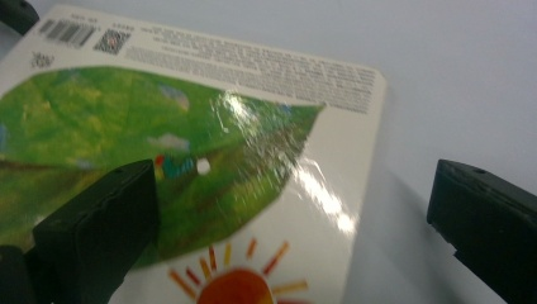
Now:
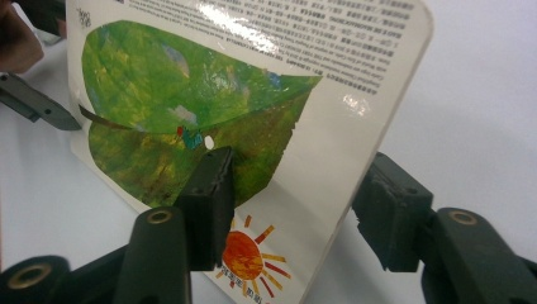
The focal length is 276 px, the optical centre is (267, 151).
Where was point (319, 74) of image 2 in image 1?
moved
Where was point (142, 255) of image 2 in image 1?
on the gripper
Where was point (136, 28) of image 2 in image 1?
moved
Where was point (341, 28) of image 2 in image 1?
moved
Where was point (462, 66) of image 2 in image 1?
[482, 96]
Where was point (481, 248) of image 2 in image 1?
on the gripper
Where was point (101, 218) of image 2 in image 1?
out of view
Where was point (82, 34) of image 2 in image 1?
moved
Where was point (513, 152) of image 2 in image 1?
out of view
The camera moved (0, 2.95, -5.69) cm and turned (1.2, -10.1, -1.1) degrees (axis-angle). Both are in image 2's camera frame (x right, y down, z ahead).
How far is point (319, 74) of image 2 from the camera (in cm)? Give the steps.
In image 1: it moved, so can't triangulate
Estimated depth ≈ 9.0 cm
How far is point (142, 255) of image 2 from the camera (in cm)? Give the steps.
In image 1: it moves with the camera, so can't triangulate
Estimated depth ≈ 5.4 cm
